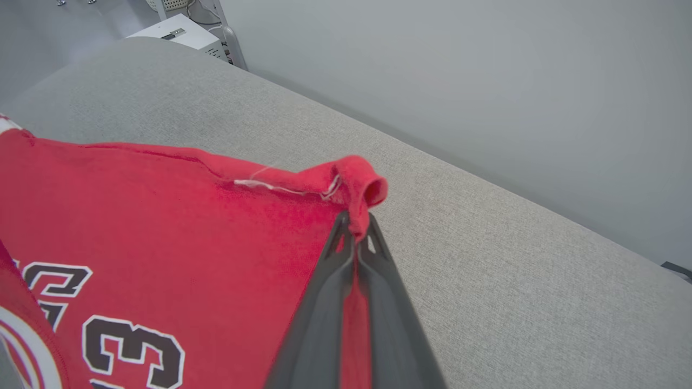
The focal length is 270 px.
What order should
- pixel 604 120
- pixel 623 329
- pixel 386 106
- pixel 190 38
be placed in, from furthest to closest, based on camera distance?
pixel 190 38, pixel 386 106, pixel 604 120, pixel 623 329

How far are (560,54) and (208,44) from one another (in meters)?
0.945

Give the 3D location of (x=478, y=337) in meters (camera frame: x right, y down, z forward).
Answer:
(0.123, 0.134, 0.240)

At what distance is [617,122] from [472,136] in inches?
8.04

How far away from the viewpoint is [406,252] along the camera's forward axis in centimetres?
27.9

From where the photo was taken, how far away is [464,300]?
0.844 feet

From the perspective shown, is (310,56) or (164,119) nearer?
(164,119)

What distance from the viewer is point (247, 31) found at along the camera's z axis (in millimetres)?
688

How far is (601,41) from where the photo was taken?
298 mm

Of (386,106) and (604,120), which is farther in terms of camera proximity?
(386,106)

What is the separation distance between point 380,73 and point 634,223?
52.2 cm

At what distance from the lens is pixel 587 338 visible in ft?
0.799

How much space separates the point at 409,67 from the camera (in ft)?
1.576

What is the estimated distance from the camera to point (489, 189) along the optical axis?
342 millimetres

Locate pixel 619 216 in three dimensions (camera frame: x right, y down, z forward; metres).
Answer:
(0.475, 0.043, 0.439)

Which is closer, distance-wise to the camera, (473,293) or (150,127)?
(473,293)

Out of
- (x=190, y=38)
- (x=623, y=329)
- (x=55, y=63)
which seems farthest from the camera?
(x=55, y=63)

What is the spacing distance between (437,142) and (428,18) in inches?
9.58

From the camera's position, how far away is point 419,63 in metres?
0.464

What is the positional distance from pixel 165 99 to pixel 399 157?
0.357 metres

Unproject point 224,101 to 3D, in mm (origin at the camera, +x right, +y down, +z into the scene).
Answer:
(-180, -136, 396)

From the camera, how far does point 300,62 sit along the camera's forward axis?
65.4 cm

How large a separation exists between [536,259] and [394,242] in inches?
6.21
